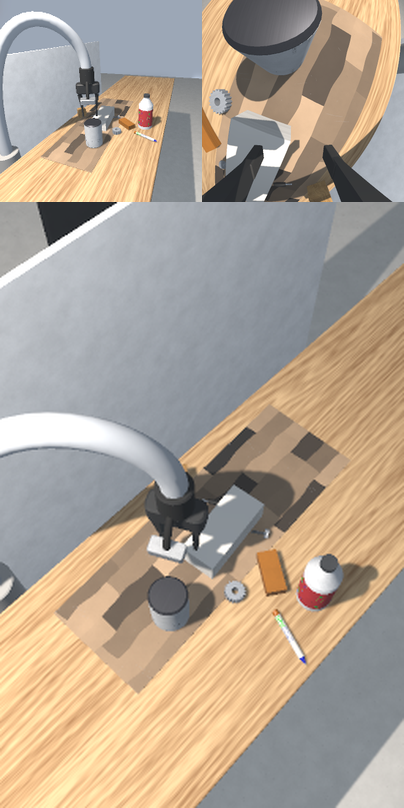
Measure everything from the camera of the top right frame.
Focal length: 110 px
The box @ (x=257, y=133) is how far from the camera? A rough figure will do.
11 cm.
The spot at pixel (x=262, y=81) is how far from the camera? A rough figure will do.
16 cm.
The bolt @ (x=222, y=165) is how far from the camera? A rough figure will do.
15 cm.
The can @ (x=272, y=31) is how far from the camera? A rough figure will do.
5 cm.
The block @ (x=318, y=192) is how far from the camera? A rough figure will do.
16 cm.
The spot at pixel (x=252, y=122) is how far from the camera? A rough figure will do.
12 cm.
